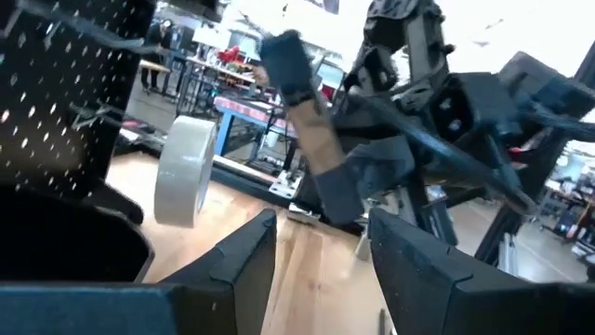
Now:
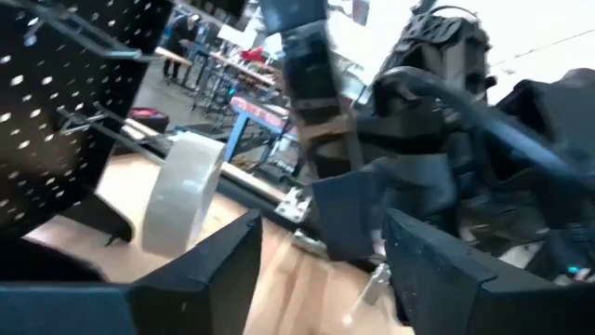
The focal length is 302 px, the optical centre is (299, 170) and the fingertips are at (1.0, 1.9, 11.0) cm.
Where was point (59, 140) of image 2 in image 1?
[71, 135]
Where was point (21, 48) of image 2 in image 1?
[41, 52]
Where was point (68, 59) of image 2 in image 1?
[74, 59]
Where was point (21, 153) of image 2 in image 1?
[44, 145]
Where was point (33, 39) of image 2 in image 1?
[49, 43]
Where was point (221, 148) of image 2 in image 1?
[214, 127]
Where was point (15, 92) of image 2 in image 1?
[38, 91]
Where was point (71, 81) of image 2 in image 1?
[77, 80]
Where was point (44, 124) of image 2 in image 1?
[59, 118]
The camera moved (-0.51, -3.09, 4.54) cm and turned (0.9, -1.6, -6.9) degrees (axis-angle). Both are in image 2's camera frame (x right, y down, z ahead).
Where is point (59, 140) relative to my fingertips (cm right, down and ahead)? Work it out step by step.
In image 1: (71, 135)
Lens distortion: small
Without the rotation = (71, 135) rotated by (-0.9, 1.6, 6.9) degrees = (90, 114)
Parallax in x = 90 - 59 = 31 px
Pixels from centre = 90 - 299 = -209 px
Depth = (focal length * move right - pixels from centre * move ahead) / parallax = (302 * (-0.51) - (-209) * 4.54) / 31 = (-154.02 - (-948.86)) / 31 = 794.84 / 31 = 25.6 cm
Right of the camera: about -20.6 cm
Down from the camera: about -2.5 cm
From the fingertips = (right, down, depth) - fingertips = (-20.6, -2.5, 25.6) - (1.0, 1.9, 11.0) = (-21.6, -4.4, 14.6) cm
Is that point where the fingertips would close? no
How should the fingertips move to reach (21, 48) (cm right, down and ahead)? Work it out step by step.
In image 1: (41, 52)
Lens distortion: small
Without the rotation = (41, 52) rotated by (-0.9, 1.6, 6.9) degrees = (72, 31)
Parallax in x = 72 - 21 = 51 px
Pixels from centre = 72 - 299 = -227 px
Depth = (focal length * move right - pixels from centre * move ahead) / parallax = (302 * (-0.51) - (-227) * 4.54) / 51 = (-154.02 - (-1030.58)) / 51 = 876.56 / 51 = 17.2 cm
Right of the camera: about -16.0 cm
Down from the camera: about -7.0 cm
From the fingertips = (right, down, depth) - fingertips = (-16.0, -7.0, 17.2) - (1.0, 1.9, 11.0) = (-17.0, -8.9, 6.2) cm
Is that point where the fingertips would close? no
